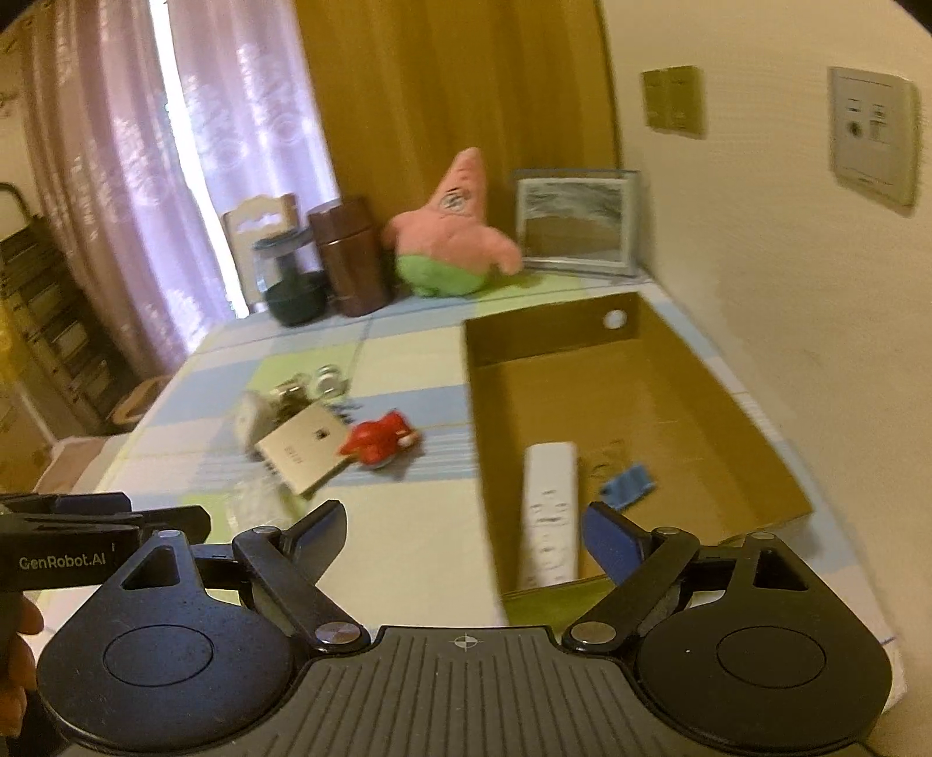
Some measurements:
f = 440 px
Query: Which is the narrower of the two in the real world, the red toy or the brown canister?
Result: red toy
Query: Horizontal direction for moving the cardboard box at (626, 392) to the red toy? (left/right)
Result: left
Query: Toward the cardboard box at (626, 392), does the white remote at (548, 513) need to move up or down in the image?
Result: up
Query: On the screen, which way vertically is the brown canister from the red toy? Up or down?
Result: up
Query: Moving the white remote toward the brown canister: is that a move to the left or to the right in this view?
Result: left
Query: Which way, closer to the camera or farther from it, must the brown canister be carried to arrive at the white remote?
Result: closer
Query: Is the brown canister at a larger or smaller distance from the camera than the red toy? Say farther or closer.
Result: farther
